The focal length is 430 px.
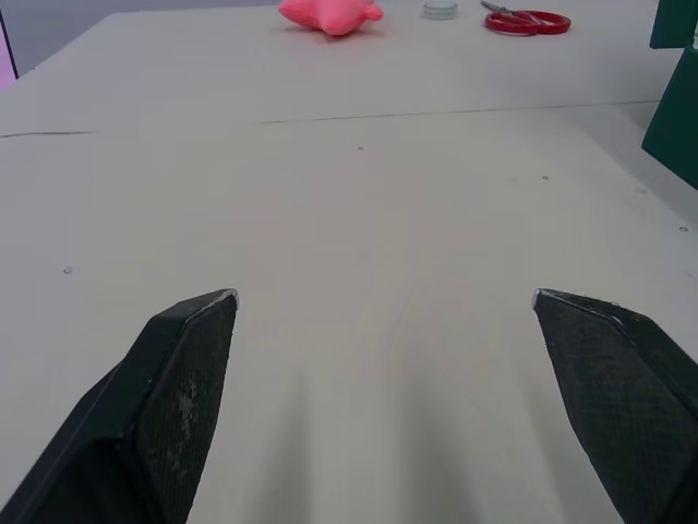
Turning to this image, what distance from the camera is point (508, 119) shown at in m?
0.30

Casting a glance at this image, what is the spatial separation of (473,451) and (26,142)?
1.188ft

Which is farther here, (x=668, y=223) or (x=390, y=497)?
(x=668, y=223)

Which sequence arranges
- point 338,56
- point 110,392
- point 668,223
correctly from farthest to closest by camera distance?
point 338,56 > point 668,223 > point 110,392

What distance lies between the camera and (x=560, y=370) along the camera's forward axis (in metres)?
0.09

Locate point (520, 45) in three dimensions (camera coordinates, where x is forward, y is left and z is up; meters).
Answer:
(0.444, -0.178, 0.223)

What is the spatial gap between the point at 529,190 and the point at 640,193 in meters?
0.06

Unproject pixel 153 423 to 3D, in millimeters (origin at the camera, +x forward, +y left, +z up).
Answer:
(60, 28, -23)

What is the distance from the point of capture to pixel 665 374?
6.2 cm

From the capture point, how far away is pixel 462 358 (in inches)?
5.95

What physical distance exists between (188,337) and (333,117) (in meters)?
0.27

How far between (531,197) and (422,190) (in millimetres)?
58

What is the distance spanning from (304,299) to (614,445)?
4.85 inches

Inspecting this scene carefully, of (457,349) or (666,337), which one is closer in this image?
(666,337)

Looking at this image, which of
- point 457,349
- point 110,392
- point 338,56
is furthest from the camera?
point 338,56

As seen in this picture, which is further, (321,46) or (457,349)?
(321,46)

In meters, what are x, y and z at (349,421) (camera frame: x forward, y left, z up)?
(0.135, 0.000, -0.051)

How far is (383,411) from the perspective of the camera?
138 mm

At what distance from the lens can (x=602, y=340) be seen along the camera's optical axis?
7.5 centimetres

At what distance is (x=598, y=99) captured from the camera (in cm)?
32.4

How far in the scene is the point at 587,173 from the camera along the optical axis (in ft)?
0.81

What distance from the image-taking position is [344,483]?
12.1cm
